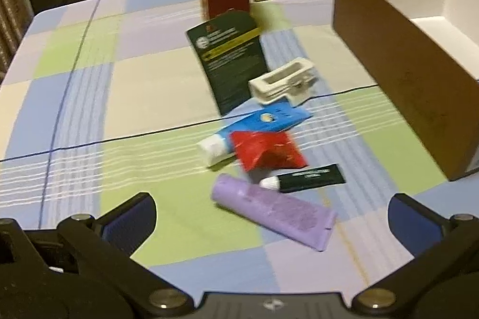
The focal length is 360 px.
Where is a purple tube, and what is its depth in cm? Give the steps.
Location: (305, 222)
Endpoints: (214, 185), (331, 232)
Size in the image = √((331 − 214)² + (232 − 185)²) = 126 px
Physical size ≈ 11.2 cm
Distance = focal length × physical size ÷ size in the image = 360 × 11.2 ÷ 126 = 32.0 cm
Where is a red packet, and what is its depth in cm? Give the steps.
Location: (257, 149)
Endpoints: (267, 132), (269, 168)
Size in the image = √((269 − 267)² + (168 − 132)²) = 36 px
Physical size ≈ 3.6 cm
Distance = focal length × physical size ÷ size in the image = 360 × 3.6 ÷ 36 = 36.0 cm
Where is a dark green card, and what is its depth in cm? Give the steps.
Location: (226, 43)
Endpoints: (216, 17), (250, 96)
Size in the image = √((250 − 216)² + (96 − 17)²) = 86 px
Physical size ≈ 10.5 cm
Distance = focal length × physical size ÷ size in the image = 360 × 10.5 ÷ 86 = 44.0 cm
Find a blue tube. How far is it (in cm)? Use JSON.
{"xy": [276, 117], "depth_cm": 40.4}
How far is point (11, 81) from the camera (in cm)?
46.9
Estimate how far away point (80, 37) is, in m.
0.565
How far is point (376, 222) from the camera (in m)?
0.308
